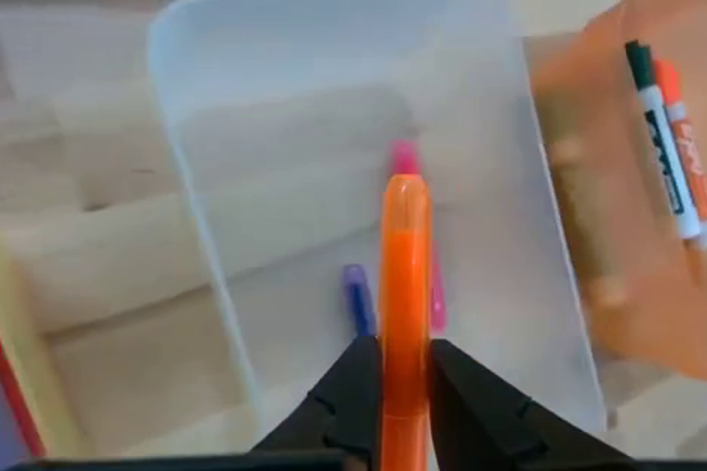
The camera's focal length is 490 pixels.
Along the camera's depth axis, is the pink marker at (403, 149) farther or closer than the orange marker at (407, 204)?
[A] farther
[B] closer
[A]
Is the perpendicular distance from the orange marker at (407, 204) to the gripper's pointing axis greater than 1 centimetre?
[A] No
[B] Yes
[B]
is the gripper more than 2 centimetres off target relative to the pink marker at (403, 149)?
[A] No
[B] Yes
[B]
